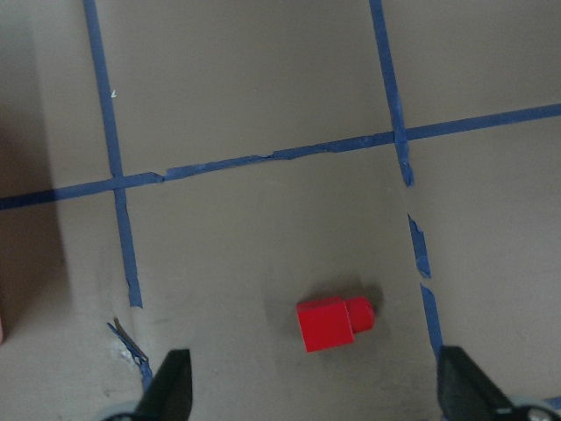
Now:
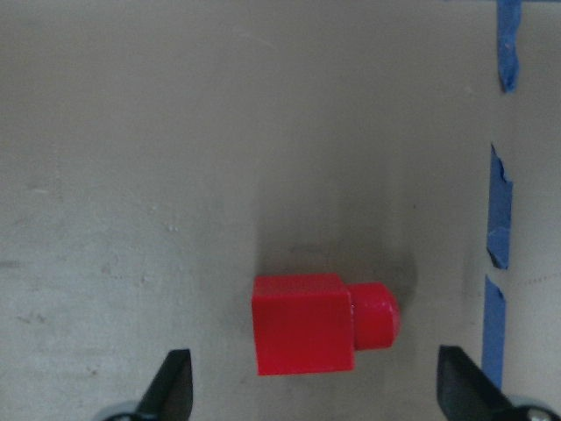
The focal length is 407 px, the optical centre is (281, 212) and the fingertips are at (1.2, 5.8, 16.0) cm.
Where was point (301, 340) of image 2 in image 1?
[325, 330]
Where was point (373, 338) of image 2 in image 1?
[362, 325]
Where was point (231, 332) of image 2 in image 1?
[287, 337]
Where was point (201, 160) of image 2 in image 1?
[257, 248]
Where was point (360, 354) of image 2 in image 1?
[358, 335]
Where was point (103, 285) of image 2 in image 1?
[216, 323]
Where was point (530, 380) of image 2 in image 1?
[459, 337]
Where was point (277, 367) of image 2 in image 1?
[315, 346]
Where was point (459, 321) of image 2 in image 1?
[410, 310]
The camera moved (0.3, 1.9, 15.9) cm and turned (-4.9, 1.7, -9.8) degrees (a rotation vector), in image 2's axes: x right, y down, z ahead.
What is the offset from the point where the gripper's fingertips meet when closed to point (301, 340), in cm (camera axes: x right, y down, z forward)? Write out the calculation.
Same point in image 1: (325, 330)
Lens distortion: small
With the camera's turn undone = (325, 330) rotated by (4.9, -1.7, 9.8) degrees = (295, 298)
Shift in y = 298 - 340 = -42 px
Pixels from centre = 298 - 212 = 86 px
Depth = (focal length * move down - pixels from centre * move ahead) / shift = (407 * 1.9 - 86 * 15.9) / (-42) = (773.3 - 1367.4) / (-42) = -594.1 / (-42) = 14.1 cm
Right of the camera = (x - centre x) * depth / focal length = (301 - 281) * 14.1 / 407 = 0.7 cm
Down from the camera = (y - centre y) * depth / focal length = (340 - 212) * 14.1 / 407 = 4.4 cm
Offset = (right, down, depth) - fingertips = (0.7, 4.4, 14.1) - (1.2, 5.8, 16.0) = (-0.5, -1.4, -1.9) cm
Between the fingers? maybe
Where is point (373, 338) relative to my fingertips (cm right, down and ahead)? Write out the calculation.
Same point in image 1: (362, 325)
Lens distortion: small
With the camera's turn undone = (362, 325) rotated by (4.9, -1.7, 9.8) degrees = (331, 299)
Shift in x = 331 - 373 = -42 px
Pixels from centre = 331 - 281 = 50 px
Depth = (focal length * move right - pixels from centre * move ahead) / shift = (407 * 0.3 - 50 * 15.9) / (-42) = (122.1 - 795) / (-42) = -672.9 / (-42) = 16.0 cm
Right of the camera = (x - centre x) * depth / focal length = (373 - 281) * 16.0 / 407 = 3.6 cm
Down from the camera = (y - centre y) * depth / focal length = (338 - 212) * 16.0 / 407 = 5.0 cm
Offset = (right, down, depth) - fingertips = (3.6, 5.0, 16.0) - (1.2, 5.8, 16.0) = (2.4, -0.8, 0.0) cm
Between the fingers? maybe
